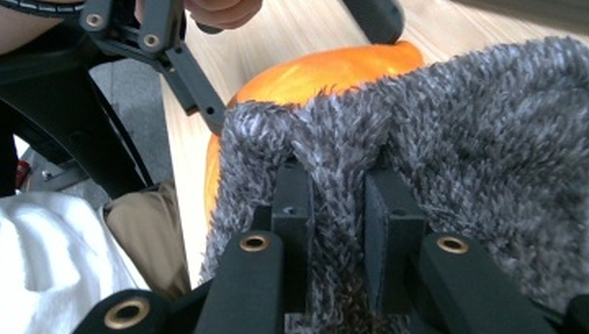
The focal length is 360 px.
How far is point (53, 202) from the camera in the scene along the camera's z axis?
1.236 feet

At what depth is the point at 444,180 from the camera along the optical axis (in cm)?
9.5

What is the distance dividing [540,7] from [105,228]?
1.366ft

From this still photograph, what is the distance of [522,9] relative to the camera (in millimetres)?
273

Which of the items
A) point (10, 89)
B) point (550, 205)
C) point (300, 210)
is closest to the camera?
point (300, 210)

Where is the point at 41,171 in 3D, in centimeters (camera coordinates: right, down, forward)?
(-96.1, 1.6, 134.8)

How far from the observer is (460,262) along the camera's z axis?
63mm

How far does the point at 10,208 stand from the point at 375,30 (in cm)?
37.4

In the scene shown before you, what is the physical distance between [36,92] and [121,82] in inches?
51.91

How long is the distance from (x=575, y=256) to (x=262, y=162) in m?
0.091

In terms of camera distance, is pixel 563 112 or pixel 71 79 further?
pixel 71 79

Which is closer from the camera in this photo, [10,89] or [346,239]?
[346,239]

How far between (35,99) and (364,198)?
41.5cm

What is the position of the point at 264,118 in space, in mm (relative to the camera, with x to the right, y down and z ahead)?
(-8, -12, 89)

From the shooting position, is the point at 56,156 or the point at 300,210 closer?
the point at 300,210

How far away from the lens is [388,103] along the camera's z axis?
0.090 metres

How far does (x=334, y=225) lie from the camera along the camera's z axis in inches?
3.42

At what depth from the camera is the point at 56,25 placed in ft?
1.073

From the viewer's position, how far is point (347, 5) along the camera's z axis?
17.4cm

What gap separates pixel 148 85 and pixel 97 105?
3.838 feet

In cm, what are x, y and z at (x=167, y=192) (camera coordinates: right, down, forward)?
(-13.7, 2.8, 38.7)

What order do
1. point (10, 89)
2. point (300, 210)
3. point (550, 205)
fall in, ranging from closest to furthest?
1. point (300, 210)
2. point (550, 205)
3. point (10, 89)

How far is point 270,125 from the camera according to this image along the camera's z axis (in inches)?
3.49
